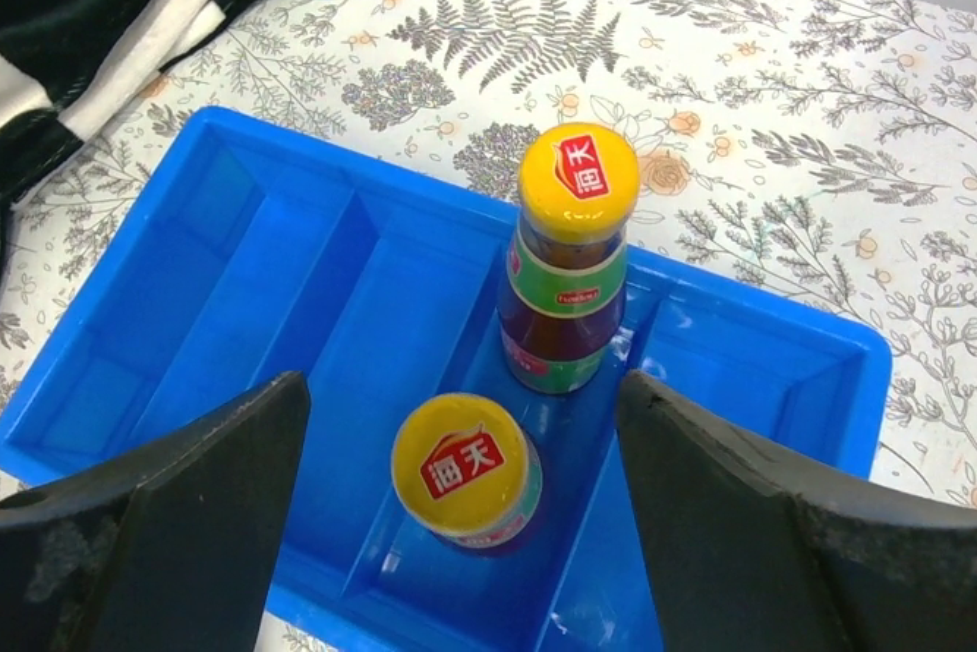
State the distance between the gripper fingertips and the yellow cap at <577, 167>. 7 centimetres
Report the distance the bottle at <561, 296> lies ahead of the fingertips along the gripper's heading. 6 centimetres
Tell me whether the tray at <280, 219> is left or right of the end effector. left
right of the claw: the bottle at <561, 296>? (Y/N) Y
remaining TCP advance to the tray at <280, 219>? 21 centimetres
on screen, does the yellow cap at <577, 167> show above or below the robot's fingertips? above
